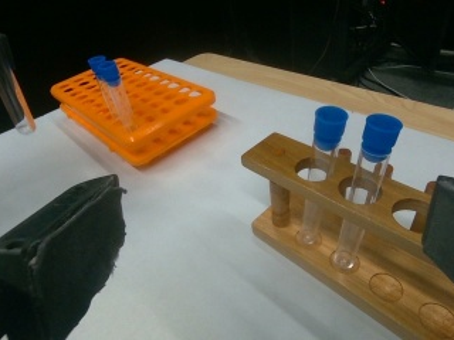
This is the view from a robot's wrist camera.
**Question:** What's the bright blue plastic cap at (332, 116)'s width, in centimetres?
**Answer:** 1.4 cm

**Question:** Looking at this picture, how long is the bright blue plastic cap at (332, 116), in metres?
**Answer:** That's around 0.022 m.

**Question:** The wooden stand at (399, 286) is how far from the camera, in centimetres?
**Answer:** It's about 19.4 cm away.

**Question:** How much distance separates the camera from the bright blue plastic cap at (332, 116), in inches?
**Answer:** The bright blue plastic cap at (332, 116) sits about 6.0 in away.

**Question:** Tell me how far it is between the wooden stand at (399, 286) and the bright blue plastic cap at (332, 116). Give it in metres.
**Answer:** They're about 0.122 m apart.

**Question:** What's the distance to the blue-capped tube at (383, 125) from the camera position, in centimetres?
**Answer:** The depth is 14.2 cm.

